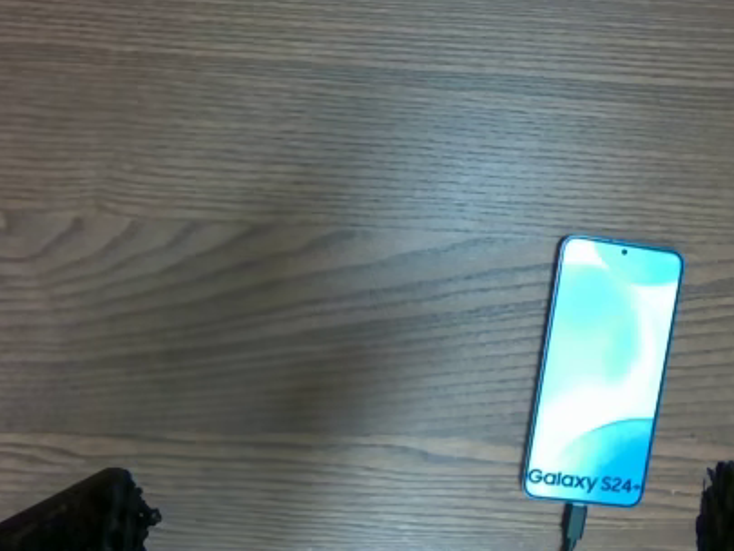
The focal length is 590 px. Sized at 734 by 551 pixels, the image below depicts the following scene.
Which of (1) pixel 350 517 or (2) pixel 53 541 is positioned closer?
(2) pixel 53 541

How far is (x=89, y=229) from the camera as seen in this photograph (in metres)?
0.340

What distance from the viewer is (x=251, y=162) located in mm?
337

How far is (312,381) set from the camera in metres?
0.344

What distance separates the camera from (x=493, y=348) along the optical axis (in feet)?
1.120

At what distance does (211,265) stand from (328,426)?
114 millimetres

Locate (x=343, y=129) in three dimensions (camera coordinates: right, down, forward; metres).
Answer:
(-0.012, -0.081, 0.335)

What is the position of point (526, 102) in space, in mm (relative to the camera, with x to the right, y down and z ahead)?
(92, -99, 332)

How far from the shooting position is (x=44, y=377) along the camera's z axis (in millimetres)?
346

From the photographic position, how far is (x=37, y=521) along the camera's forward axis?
0.077 m

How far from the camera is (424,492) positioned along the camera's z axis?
347 mm

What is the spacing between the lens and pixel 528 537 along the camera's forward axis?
348mm

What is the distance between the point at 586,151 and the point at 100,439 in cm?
32.4

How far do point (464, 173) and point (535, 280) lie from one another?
0.245ft

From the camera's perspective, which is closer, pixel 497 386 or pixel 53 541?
pixel 53 541

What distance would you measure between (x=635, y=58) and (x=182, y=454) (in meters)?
0.348

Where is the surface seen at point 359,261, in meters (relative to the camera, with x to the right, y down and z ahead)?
(-0.003, -0.008, 0.339)

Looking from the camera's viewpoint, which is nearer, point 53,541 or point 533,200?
point 53,541

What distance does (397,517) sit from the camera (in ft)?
1.143

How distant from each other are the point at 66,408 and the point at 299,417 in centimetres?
13.0

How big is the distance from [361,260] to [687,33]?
23.2cm
